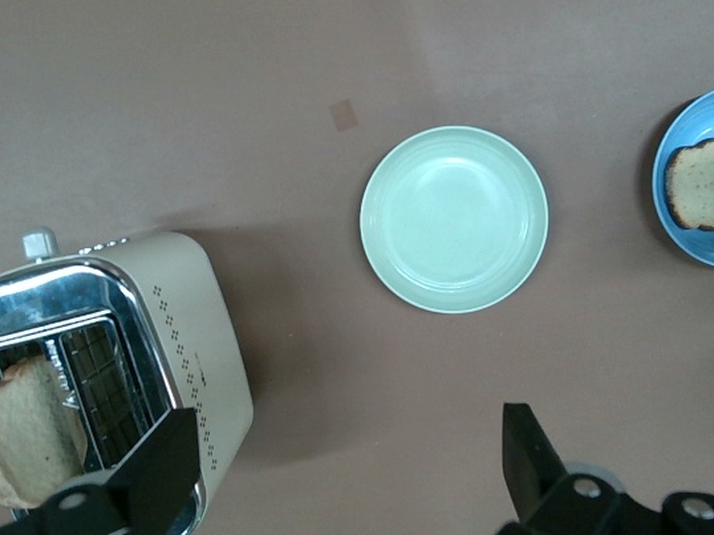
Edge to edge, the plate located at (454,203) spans 7.9 inches.
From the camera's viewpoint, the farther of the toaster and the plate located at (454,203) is the plate.
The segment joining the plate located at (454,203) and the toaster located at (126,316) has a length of 13.1 inches.
